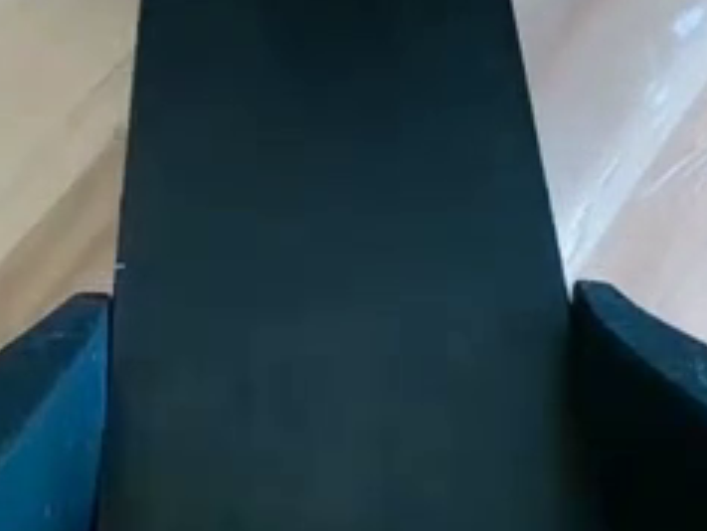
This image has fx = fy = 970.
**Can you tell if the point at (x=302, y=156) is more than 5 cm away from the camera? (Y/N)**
Y

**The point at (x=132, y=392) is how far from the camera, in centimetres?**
9.7 cm

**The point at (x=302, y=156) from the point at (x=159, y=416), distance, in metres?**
0.034 m

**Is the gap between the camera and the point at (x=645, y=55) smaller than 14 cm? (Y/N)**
N

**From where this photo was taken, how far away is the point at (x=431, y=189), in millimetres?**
111 mm

